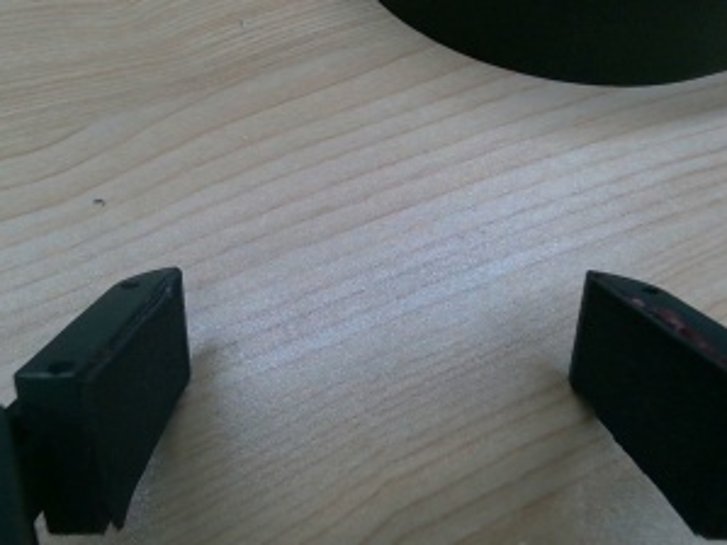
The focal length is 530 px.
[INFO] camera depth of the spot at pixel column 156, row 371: 7.6 cm
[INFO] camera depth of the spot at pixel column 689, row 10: 13.0 cm
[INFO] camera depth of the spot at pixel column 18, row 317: 10.7 cm
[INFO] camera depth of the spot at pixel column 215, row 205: 12.4 cm
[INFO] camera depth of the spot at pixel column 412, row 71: 14.9 cm
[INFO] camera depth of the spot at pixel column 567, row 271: 12.3 cm
